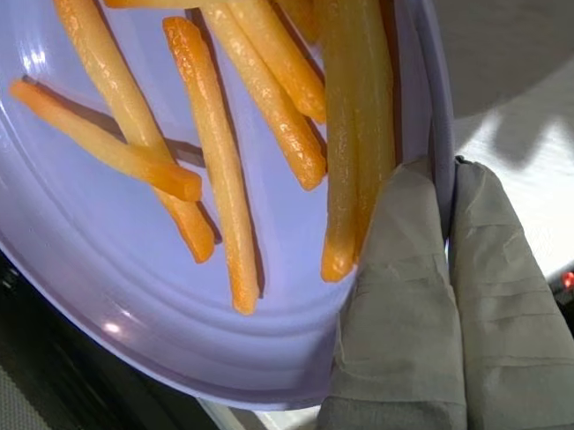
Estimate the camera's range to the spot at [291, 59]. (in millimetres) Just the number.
137
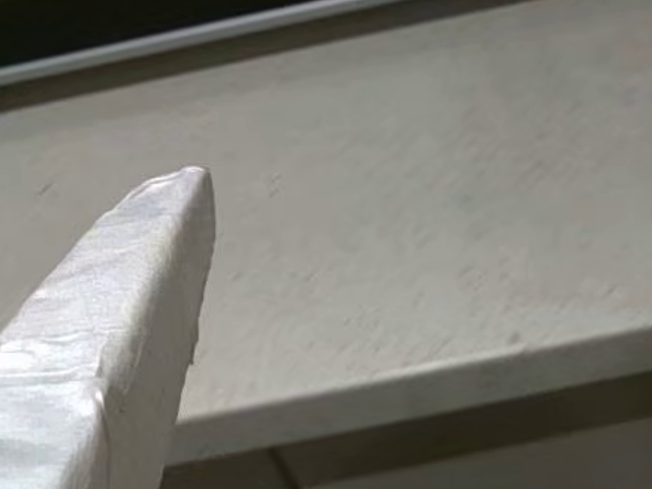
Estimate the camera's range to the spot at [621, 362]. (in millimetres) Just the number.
405
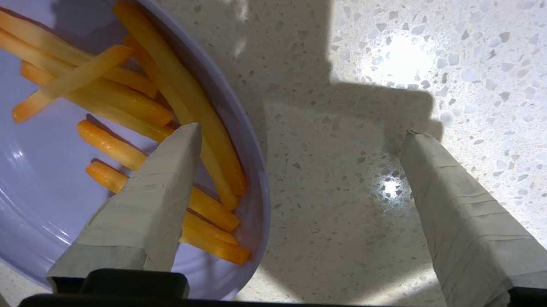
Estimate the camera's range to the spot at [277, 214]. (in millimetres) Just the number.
164
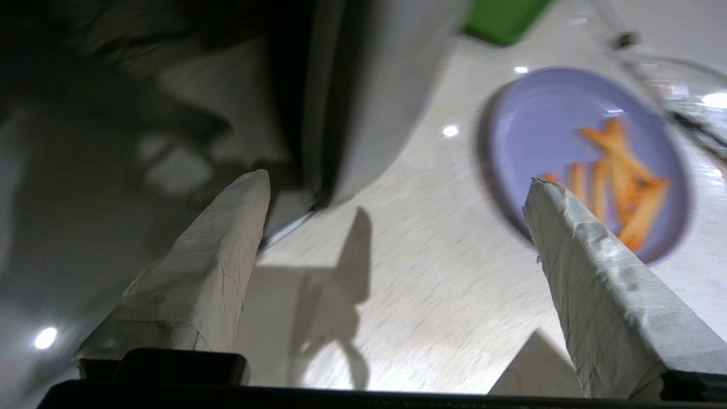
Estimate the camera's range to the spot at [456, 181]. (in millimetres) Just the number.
302
